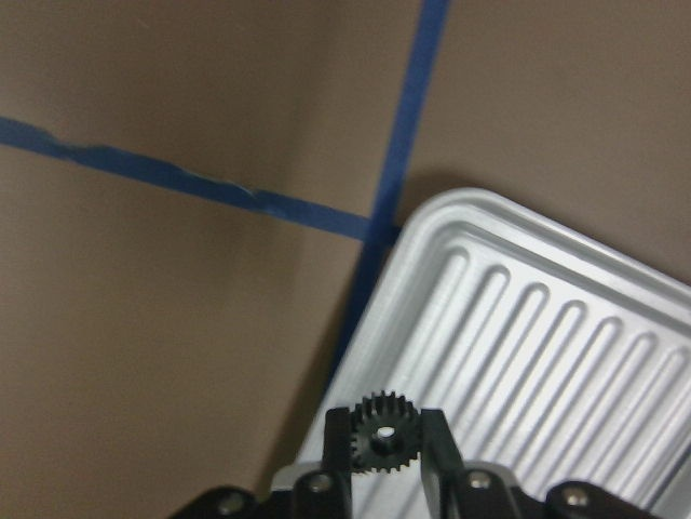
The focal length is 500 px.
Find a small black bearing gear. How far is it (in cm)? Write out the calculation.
Position in the image: (384, 422)
Endpoints: (384, 393), (387, 471)
Apparent span = √((387 - 384)² + (471 - 393)²) = 78 px
Real span ≈ 2.1 cm
Depth = focal length · real span / apparent span = 500 · 2.1 / 78 = 13.5 cm
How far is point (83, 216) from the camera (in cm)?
20.7
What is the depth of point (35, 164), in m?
0.20
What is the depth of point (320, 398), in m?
0.24
